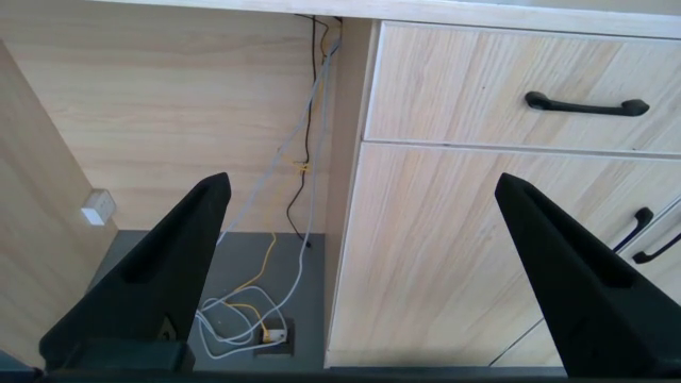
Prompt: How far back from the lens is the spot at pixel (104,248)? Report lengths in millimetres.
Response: It's 1133 millimetres away.

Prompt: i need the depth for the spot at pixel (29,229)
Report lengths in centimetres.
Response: Estimated at 85 centimetres.

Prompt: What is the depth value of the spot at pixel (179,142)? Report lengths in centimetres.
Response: 96 centimetres.

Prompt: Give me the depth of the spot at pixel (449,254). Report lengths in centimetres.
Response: I'd estimate 55 centimetres.

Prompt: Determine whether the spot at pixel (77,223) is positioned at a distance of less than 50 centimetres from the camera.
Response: No

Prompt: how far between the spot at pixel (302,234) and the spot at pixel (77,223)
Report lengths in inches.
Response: That's roughly 26 inches.

